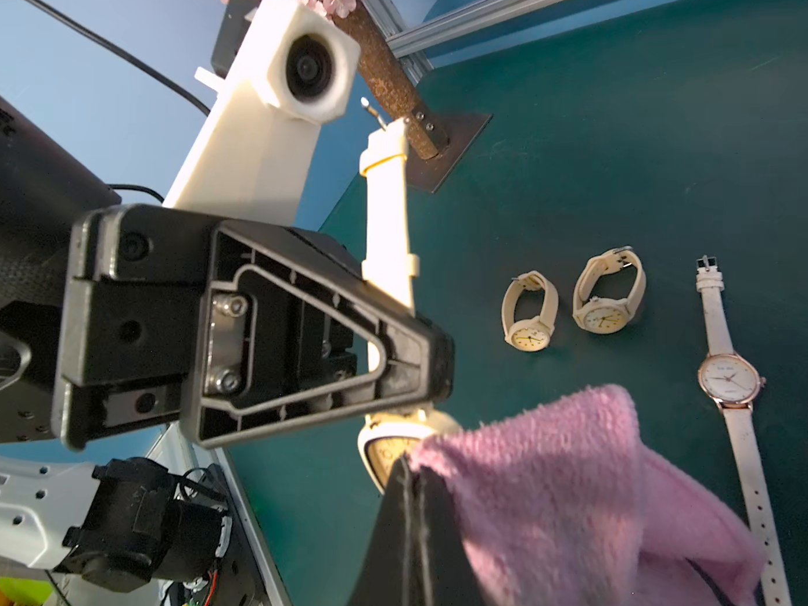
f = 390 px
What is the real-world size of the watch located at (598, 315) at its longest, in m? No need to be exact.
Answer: It's 0.08 meters long.
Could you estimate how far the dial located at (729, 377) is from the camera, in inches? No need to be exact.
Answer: Estimated at 10 inches.
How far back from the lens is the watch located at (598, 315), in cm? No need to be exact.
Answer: Somewhere near 30 centimeters.
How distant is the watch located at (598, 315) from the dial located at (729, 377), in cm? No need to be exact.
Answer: 8 centimeters or so.
